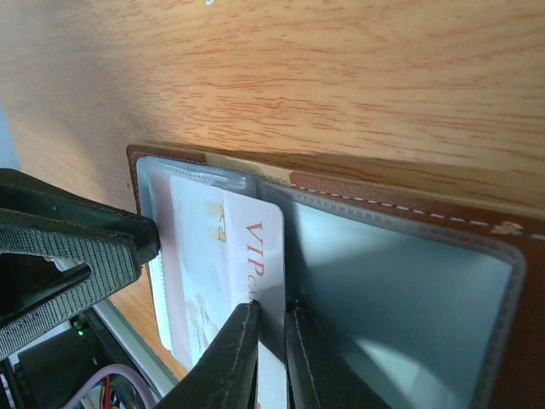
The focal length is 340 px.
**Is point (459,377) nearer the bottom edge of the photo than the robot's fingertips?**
yes

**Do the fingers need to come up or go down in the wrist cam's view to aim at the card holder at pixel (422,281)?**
up

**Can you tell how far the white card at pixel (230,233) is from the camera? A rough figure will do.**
0.10 m

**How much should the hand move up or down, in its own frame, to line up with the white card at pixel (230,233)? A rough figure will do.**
up: 0.02 m

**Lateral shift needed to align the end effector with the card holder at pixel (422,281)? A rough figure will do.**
right: 0.03 m

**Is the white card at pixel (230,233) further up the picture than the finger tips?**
yes

